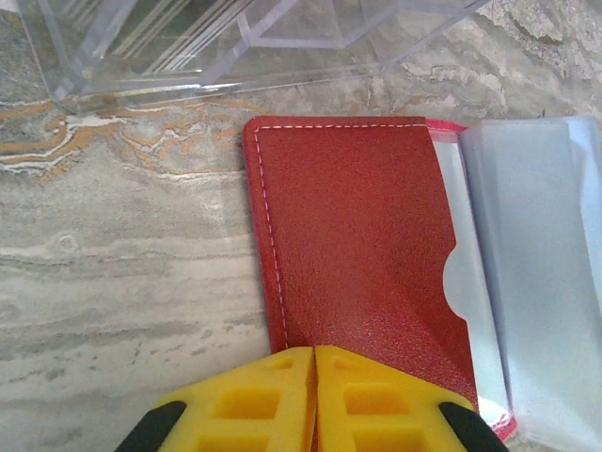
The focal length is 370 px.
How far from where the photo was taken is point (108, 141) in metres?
0.082

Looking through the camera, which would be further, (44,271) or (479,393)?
(479,393)

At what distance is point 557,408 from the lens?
0.370 ft

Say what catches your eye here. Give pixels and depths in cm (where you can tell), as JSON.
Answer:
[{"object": "card holder", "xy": [357, 254], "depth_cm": 10.1}, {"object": "clear box", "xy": [187, 47]}]

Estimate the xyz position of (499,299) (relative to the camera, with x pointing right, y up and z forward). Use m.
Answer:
(0.061, -0.023, 0.115)

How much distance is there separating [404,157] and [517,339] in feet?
0.218

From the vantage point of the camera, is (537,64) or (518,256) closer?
(518,256)

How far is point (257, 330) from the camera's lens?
9.2cm

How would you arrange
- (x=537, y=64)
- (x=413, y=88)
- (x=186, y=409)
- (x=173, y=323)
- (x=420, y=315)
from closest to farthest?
(x=186, y=409), (x=173, y=323), (x=420, y=315), (x=413, y=88), (x=537, y=64)

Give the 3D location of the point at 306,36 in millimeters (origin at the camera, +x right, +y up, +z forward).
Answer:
(0, 57, 110)

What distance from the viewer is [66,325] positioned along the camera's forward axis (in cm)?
7.4

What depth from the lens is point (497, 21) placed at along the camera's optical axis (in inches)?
6.13

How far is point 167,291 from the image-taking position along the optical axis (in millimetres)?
84

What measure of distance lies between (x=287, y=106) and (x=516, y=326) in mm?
96

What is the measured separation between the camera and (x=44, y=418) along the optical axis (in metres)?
0.071

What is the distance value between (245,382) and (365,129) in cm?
7.4

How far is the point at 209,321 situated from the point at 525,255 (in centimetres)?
9.6

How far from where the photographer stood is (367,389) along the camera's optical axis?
6.9 centimetres
